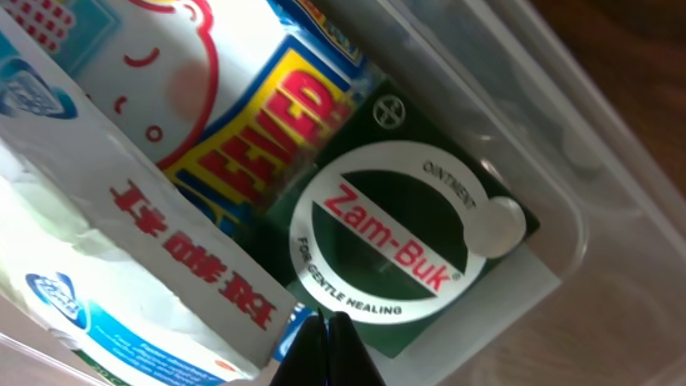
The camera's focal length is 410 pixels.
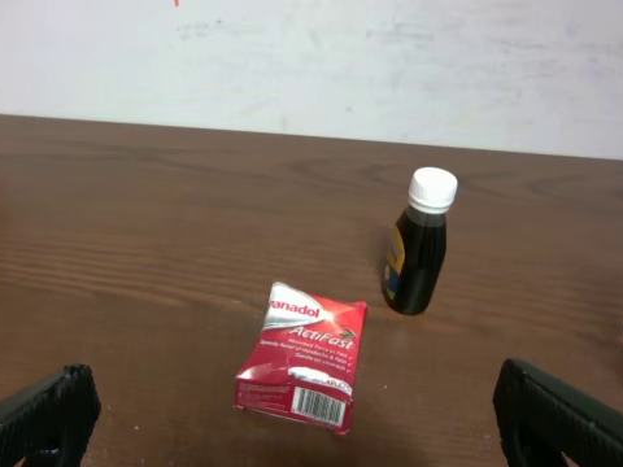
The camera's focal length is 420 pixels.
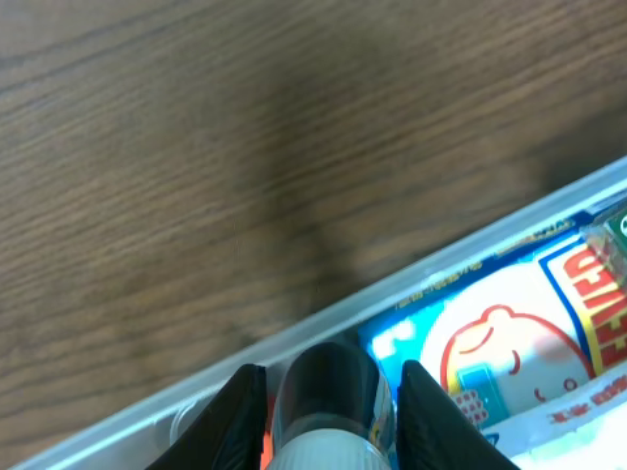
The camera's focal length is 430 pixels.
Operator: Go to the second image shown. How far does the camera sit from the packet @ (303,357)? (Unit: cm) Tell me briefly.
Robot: The camera is 25.0 centimeters from the packet @ (303,357).
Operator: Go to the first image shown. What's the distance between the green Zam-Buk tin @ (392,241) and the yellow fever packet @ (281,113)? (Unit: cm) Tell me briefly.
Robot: Around 5.0 centimeters, point to point.
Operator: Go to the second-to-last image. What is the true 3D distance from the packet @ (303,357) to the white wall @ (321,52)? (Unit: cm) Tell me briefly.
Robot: I'd say 41.4 centimeters.
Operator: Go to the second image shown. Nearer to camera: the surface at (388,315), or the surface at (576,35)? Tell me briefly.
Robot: The surface at (388,315) is nearer the lens.
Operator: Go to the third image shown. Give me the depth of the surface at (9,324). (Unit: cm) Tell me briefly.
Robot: It's about 23.3 centimeters away.
